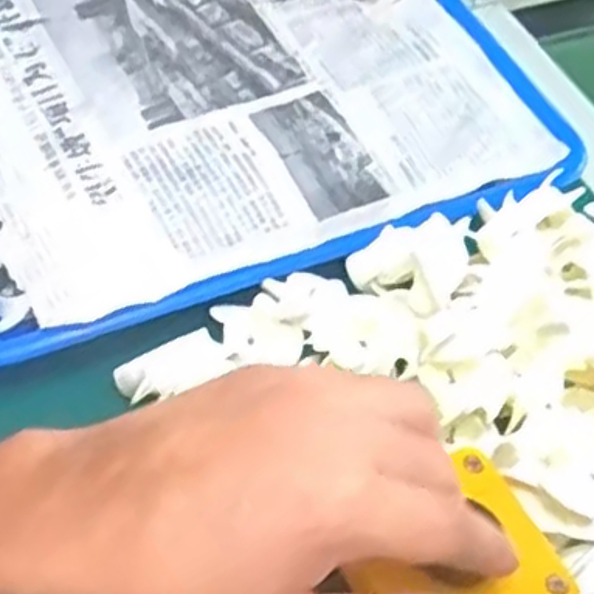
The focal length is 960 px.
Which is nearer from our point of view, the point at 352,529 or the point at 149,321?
the point at 352,529

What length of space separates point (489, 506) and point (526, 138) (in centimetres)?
23.6

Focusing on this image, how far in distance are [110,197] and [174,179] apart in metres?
0.032

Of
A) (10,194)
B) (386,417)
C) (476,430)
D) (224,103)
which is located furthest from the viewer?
(224,103)

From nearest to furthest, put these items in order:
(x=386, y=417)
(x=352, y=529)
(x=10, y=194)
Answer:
(x=352, y=529)
(x=386, y=417)
(x=10, y=194)

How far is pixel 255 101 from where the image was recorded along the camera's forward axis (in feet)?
1.670

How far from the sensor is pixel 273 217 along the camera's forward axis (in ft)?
1.522

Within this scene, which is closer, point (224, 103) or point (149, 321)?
point (149, 321)

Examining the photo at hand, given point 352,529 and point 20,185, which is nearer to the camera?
point 352,529

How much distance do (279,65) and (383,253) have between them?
140 mm

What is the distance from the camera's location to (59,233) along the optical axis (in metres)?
0.440

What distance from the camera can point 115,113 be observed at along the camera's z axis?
19.31 inches

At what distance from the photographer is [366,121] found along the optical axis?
0.506m

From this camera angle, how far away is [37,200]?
44.8 cm

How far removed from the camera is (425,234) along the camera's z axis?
0.450 meters

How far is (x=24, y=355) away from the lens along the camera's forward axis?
0.402 m

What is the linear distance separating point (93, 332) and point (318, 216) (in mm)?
124

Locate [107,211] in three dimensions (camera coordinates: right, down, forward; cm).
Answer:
(-9.0, -4.1, 45.4)

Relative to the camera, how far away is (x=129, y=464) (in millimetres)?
268

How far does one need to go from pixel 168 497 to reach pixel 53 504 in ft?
0.108

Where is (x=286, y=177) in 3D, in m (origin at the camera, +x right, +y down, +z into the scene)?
(-0.006, -0.059, 0.477)

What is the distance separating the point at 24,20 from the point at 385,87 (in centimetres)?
20.0

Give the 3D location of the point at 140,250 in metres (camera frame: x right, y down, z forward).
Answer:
(-0.071, -0.021, 0.434)
